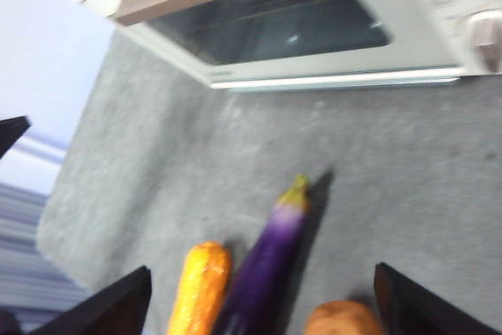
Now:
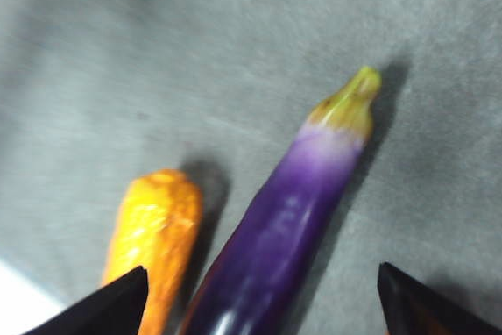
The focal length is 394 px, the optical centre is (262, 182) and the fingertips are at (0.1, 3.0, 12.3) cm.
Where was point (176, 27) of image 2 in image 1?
[224, 168]
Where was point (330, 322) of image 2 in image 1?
[300, 331]
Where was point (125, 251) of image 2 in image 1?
[183, 289]
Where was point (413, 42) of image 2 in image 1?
[334, 161]
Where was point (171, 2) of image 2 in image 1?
[222, 156]
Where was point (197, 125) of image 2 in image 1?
[232, 220]
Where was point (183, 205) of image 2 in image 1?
[216, 259]
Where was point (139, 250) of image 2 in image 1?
[191, 287]
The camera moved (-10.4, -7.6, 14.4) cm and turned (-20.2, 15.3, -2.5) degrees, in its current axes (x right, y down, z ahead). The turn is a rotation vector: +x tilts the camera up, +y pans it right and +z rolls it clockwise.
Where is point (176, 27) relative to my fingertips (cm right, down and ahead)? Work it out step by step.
In image 1: (224, 168)
Lens distortion: small
Without the rotation = (224, 168) rotated by (20.2, -15.3, 2.5) degrees = (107, 9)
Parallax in x = 107 - 176 = -69 px
Pixels from centre = 107 - 262 = -155 px
Depth = (focal length * move right - pixels from centre * move ahead) / parallax = (394 * (-10.4) - (-155) * 14.4) / (-69) = (-4097.6 - (-2232)) / (-69) = -1865.6 / (-69) = 27.0 cm
Right of the camera = (x - centre x) * depth / focal length = (176 - 262) * 27.0 / 394 = -5.9 cm
Down from the camera = (y - centre y) * depth / focal length = (27 - 182) * 27.0 / 394 = -10.6 cm
Offset = (right, down, depth) - fingertips = (-5.9, -10.6, 27.0) - (0.1, 3.0, 12.3) = (-6.0, -13.6, 14.7) cm
Between the fingers? no
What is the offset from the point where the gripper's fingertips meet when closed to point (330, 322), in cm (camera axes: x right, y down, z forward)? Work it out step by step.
In image 1: (300, 331)
Lens distortion: small
Without the rotation = (300, 331) rotated by (20.2, -15.3, 2.5) degrees = (191, 185)
Parallax in x = 191 - 330 = -139 px
Pixels from centre = 191 - 262 = -71 px
Depth = (focal length * move right - pixels from centre * move ahead) / parallax = (394 * (-10.4) - (-71) * 14.4) / (-139) = (-4097.6 - (-1022.4)) / (-139) = -3075.2 / (-139) = 22.1 cm
Right of the camera = (x - centre x) * depth / focal length = (330 - 262) * 22.1 / 394 = 3.8 cm
Down from the camera = (y - centre y) * depth / focal length = (322 - 182) * 22.1 / 394 = 7.9 cm
Offset = (right, down, depth) - fingertips = (3.8, 7.9, 22.1) - (0.1, 3.0, 12.3) = (3.7, 4.9, 9.8) cm
Between the fingers? no
